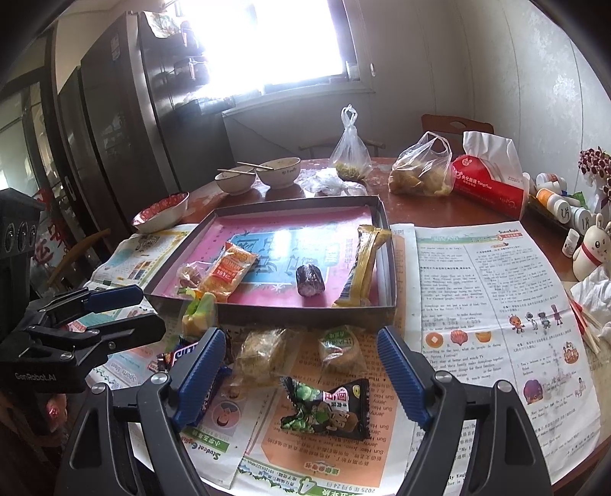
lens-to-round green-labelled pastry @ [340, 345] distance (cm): 18.2
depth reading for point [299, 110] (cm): 113.5
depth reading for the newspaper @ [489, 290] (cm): 21.4
